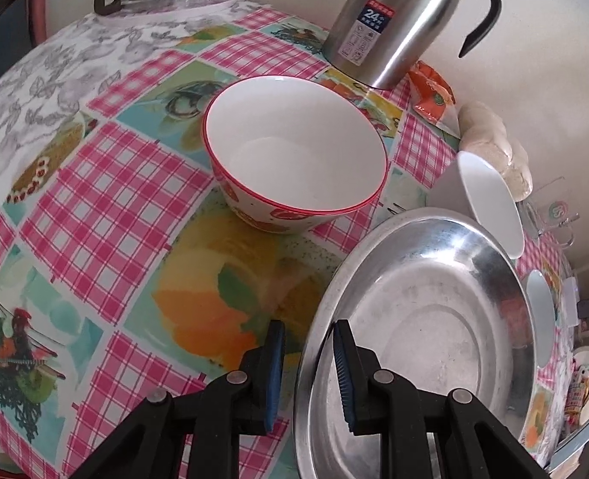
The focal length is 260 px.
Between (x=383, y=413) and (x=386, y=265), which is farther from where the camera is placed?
(x=386, y=265)

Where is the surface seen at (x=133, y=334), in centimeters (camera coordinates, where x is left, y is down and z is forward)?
(9.8, 5.5, 12.9)

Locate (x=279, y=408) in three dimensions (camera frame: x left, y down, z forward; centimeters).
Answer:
(1.0, 10.3, 13.8)

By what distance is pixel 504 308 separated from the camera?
0.543ft

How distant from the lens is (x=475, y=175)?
231mm

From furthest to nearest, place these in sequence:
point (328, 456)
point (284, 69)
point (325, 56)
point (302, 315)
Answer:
point (325, 56)
point (284, 69)
point (302, 315)
point (328, 456)

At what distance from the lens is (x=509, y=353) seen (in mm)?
155

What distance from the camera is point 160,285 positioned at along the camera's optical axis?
14.6 centimetres

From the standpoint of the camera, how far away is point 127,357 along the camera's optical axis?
122 millimetres

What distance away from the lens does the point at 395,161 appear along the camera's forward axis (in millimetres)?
255

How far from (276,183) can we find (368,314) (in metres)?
0.114

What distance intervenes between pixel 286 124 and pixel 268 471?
249mm

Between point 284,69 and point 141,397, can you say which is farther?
point 284,69

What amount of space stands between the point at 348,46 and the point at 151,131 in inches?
10.20

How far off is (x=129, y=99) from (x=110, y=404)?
0.813 ft

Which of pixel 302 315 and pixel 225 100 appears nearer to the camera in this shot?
pixel 225 100

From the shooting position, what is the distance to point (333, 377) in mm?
123

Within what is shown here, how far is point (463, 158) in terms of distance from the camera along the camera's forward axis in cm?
20.3

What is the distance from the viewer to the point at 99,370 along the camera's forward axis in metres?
0.112

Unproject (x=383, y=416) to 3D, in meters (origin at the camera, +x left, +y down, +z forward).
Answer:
(-0.025, 0.050, 0.059)

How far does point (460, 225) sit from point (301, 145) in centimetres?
13.7

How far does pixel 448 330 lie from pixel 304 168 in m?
0.166

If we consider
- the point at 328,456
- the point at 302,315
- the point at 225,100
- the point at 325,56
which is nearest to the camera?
the point at 328,456
